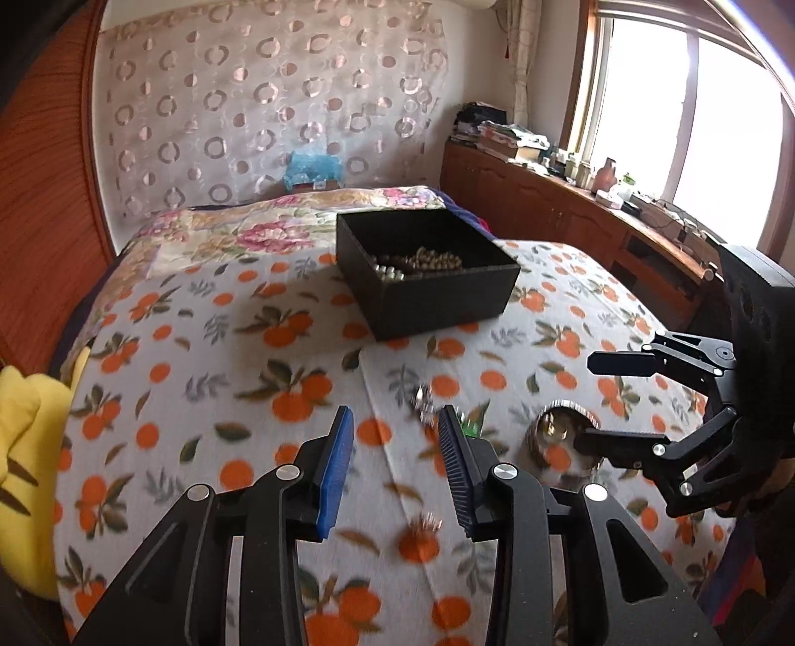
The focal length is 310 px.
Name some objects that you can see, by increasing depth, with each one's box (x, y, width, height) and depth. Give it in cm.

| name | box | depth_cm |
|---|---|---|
| green jewelry piece | [461, 419, 19, 19] | 18.4 |
| floral blanket | [54, 241, 678, 405] | 19.2 |
| black box | [336, 210, 184, 131] | 23.7 |
| floral blanket | [61, 186, 383, 197] | 88.4 |
| pink bottle | [591, 158, 27, 37] | 115.0 |
| wooden cabinet | [441, 143, 265, 186] | 153.3 |
| blue plastic bag | [283, 154, 60, 37] | 168.6 |

